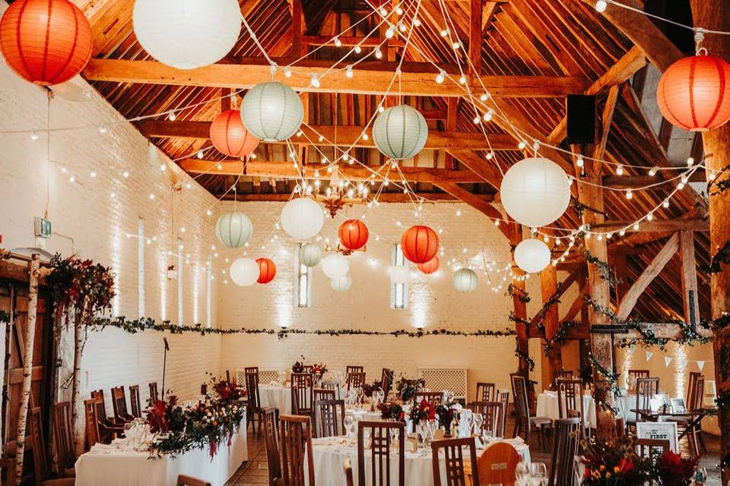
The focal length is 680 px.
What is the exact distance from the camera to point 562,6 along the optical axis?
7477 millimetres

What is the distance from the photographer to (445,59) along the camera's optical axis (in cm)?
1087

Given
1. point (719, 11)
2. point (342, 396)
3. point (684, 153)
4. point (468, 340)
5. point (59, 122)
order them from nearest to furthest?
point (719, 11)
point (59, 122)
point (684, 153)
point (342, 396)
point (468, 340)

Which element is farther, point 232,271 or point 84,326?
point 232,271

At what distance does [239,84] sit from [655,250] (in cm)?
735

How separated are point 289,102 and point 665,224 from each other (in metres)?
6.40

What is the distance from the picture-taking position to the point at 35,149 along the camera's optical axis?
6871 mm

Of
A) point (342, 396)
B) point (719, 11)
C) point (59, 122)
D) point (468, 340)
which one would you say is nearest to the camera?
point (719, 11)

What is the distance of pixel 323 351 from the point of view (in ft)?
48.2

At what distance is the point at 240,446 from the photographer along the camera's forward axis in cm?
782

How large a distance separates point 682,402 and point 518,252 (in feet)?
13.0

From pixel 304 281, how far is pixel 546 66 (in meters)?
7.84

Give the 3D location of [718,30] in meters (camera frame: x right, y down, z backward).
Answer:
(2.50, -1.50, -4.84)

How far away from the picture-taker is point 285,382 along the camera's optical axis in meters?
11.4

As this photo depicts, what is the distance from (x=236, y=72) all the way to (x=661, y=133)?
5.26m

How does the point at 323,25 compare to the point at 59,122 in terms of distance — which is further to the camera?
the point at 323,25

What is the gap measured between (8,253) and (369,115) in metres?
8.55

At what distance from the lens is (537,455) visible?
9078 millimetres

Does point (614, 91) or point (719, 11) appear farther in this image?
point (614, 91)

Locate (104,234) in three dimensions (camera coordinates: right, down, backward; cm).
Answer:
(-333, -11, -875)

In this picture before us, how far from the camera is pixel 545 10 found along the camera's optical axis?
7.80 m

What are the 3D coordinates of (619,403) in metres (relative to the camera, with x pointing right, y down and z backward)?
(3.33, 2.11, -8.95)

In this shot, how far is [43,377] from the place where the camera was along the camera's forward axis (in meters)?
7.27
